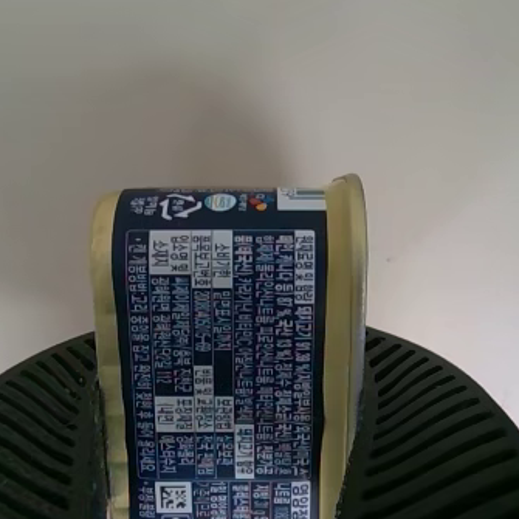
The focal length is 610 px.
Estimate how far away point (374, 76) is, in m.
0.17
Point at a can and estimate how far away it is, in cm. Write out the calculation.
Pixel: (228, 288)
Edges: (103, 392), (360, 392)
Size in pixels = 360 − 103 = 257 px
True size ≈ 4.5 cm
Depth = focal length × true size ÷ size in pixels = 610 × 4.5 ÷ 257 = 10.7 cm
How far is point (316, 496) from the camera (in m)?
0.11
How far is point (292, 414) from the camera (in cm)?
10.8
